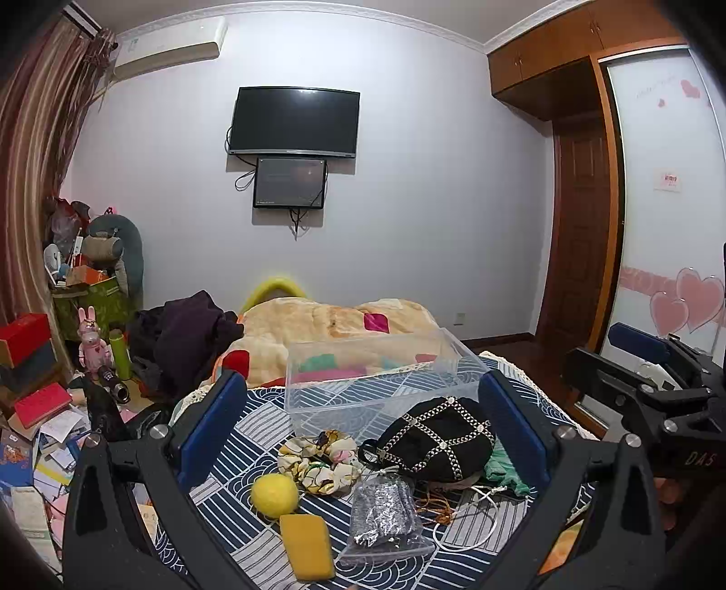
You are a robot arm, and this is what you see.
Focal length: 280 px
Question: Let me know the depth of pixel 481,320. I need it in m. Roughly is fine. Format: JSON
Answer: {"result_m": 2.0}

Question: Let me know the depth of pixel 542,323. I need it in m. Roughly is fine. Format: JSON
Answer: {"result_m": 2.1}

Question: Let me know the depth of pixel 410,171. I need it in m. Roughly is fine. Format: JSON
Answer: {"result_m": 1.6}

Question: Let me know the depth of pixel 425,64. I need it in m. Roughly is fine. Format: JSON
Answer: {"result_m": 1.4}

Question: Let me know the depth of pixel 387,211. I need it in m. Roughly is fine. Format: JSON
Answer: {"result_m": 1.6}

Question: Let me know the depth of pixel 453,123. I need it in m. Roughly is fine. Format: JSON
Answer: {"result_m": 1.6}

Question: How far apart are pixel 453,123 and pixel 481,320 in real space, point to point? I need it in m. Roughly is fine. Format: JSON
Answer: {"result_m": 1.5}

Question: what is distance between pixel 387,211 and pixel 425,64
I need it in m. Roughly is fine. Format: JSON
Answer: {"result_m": 1.2}

